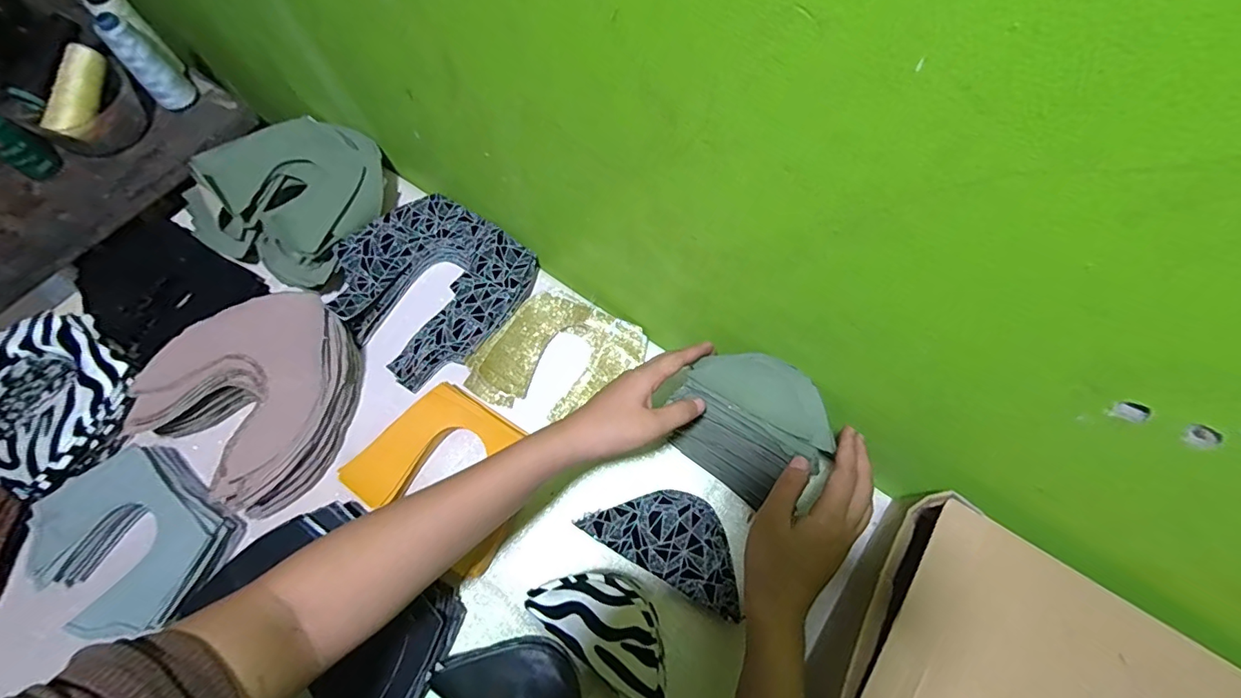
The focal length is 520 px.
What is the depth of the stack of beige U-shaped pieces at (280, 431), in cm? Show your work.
Edges: (337, 316), (210, 495)
Actual size ≈ 21.3 cm
Size in the image = sqrt((337 - 210)^2 + (495 - 316)^2) = 219 px
Depth = focal length * actual size / size in the image = 520 * 21.3 / 219 = 50.6 cm
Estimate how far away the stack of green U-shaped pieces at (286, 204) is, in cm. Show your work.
Edges: (186, 207), (390, 207)
Actual size ≈ 22.5 cm
Size in the image = 390 - 186 = 204 px
Depth = focal length * actual size / size in the image = 520 * 22.5 / 204 = 57.4 cm
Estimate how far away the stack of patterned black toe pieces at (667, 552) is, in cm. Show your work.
Edges: (580, 518), (741, 620)
Actual size ≈ 17.3 cm
Size in the image = sqrt((741 - 580)^2 + (620 - 518)^2) = 191 px
Depth = focal length * actual size / size in the image = 520 * 17.3 / 191 = 47.1 cm
